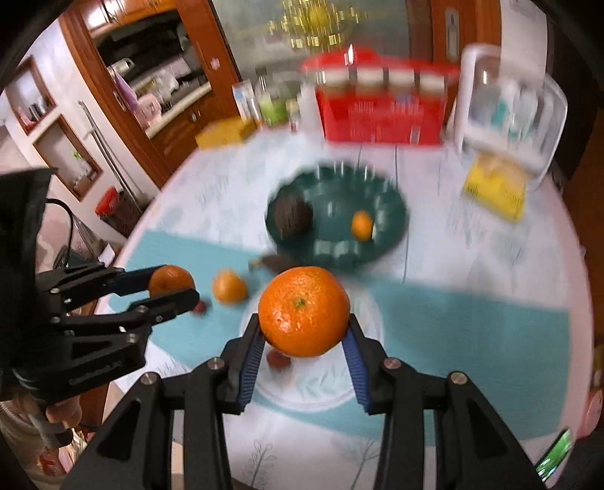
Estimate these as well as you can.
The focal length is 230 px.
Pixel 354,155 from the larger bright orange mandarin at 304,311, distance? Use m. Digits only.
0.477
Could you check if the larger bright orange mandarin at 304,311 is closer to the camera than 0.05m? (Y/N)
N
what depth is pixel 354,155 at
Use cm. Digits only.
48.2
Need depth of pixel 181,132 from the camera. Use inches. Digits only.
49.9
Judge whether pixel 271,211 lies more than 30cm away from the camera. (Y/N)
Y
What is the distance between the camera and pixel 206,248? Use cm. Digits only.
42.4
